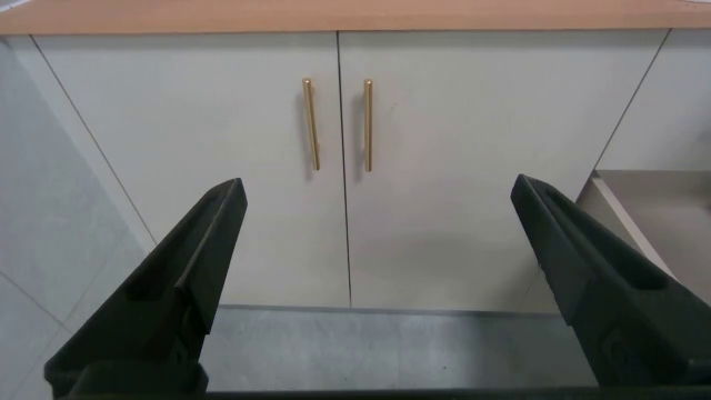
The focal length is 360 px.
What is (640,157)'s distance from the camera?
0.557 metres

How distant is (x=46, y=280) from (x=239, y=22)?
18.79 inches

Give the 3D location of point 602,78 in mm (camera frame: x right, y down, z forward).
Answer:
(329, -166, 471)

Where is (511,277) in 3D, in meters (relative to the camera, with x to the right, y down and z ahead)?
(0.337, 0.156, 0.767)

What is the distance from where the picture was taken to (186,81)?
49.4 centimetres

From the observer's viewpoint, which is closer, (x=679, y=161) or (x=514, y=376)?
(x=679, y=161)

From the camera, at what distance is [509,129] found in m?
0.528

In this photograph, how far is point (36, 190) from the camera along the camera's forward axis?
51.9 cm

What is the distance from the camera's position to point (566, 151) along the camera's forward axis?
0.551 m

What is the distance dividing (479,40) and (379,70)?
0.128 meters

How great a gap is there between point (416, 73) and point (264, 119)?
22.3 centimetres

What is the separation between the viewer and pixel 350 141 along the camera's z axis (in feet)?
1.808

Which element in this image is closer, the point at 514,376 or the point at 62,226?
the point at 62,226

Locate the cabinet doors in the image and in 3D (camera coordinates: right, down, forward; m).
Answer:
(223, 132), at (-0.196, -0.108, 0.548)

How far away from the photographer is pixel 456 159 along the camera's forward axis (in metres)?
0.568

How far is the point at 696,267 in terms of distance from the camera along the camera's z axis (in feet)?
2.369

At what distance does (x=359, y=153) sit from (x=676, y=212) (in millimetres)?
580

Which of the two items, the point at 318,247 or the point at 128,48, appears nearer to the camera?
the point at 128,48
